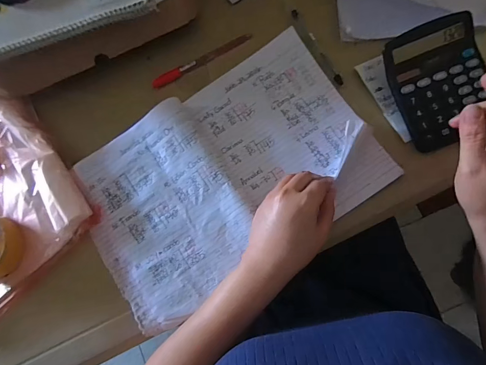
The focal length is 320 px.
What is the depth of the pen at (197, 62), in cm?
45.0
